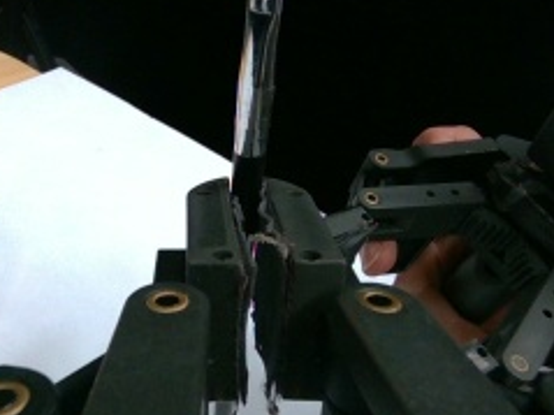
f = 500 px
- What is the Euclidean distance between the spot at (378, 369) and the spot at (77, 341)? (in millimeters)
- Close to 278 millimeters.
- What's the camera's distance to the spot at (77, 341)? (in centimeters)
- It's roughly 29.7 centimeters from the lens.
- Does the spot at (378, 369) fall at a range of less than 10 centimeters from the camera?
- yes
